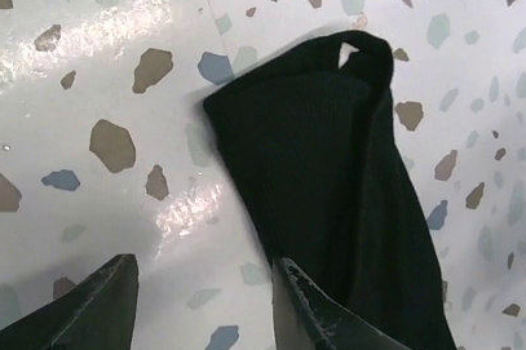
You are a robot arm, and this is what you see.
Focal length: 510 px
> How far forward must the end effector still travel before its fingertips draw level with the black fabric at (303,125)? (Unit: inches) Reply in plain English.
The black fabric at (303,125) lies ahead of the gripper tips, along the gripper axis, by 2.9 inches.
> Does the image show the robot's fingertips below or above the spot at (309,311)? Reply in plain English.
In the image, the robot's fingertips are above the spot at (309,311).
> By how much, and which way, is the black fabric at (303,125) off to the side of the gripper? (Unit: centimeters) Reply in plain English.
For the fingers to line up with the black fabric at (303,125), the hand should shift 3.7 centimeters right.
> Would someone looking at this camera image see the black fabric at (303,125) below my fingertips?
No.
